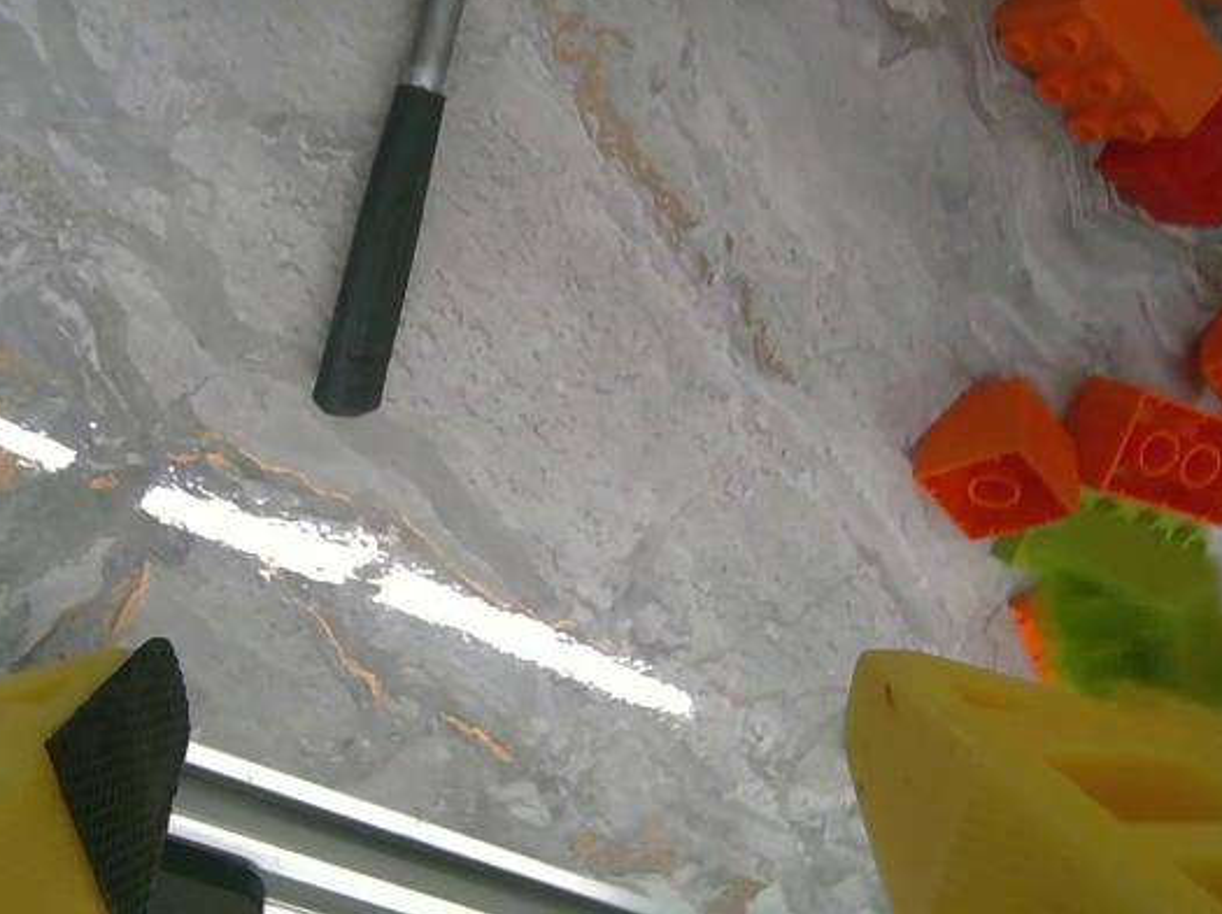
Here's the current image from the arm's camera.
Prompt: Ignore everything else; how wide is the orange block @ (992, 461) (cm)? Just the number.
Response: 4.0

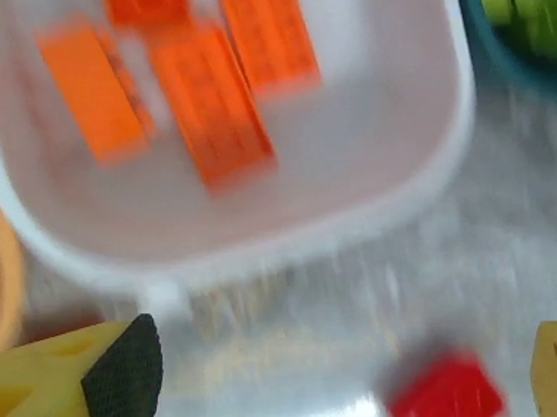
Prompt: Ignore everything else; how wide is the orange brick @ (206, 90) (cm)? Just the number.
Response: 3.1

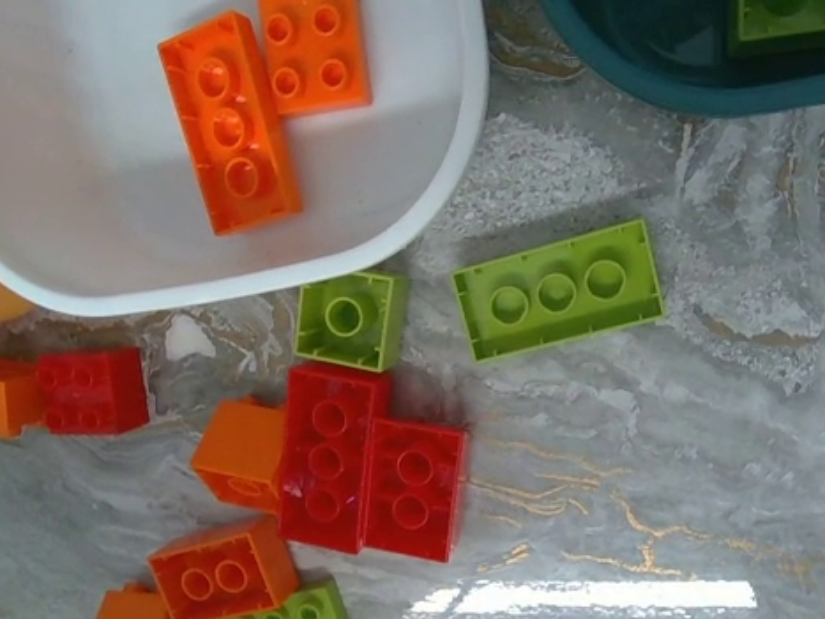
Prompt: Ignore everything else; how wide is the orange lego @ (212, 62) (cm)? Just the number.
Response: 3.2

